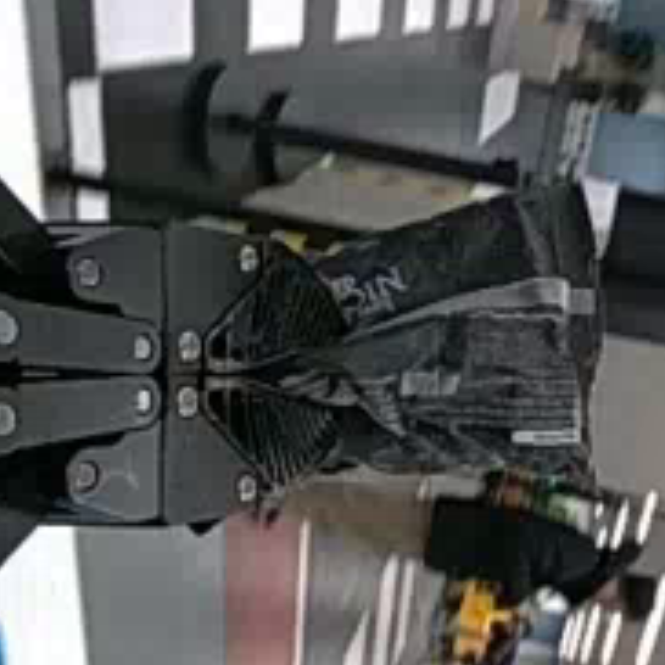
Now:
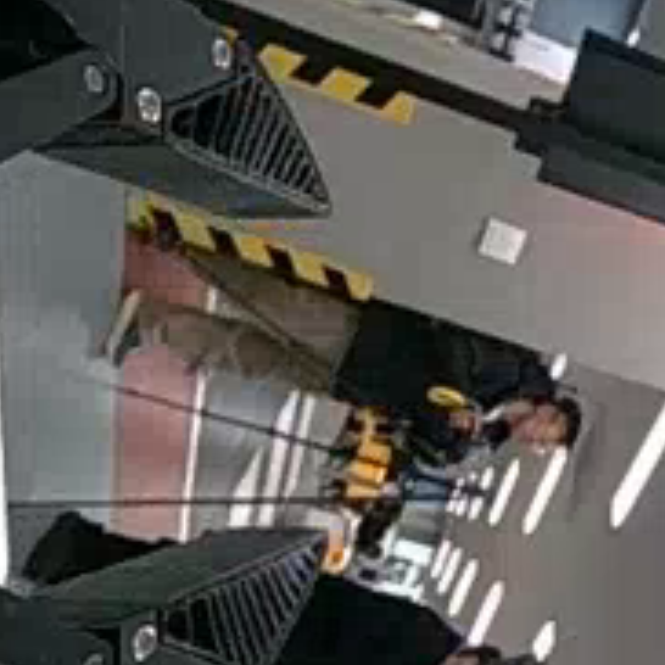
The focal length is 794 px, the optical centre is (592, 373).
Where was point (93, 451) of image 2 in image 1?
[200, 628]
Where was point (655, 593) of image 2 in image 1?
out of view
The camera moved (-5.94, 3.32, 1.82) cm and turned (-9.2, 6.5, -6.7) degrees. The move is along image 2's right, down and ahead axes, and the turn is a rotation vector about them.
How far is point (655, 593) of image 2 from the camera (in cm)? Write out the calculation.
Same point in image 1: out of view, so can't triangulate
Depth by eye: about 437.9 cm
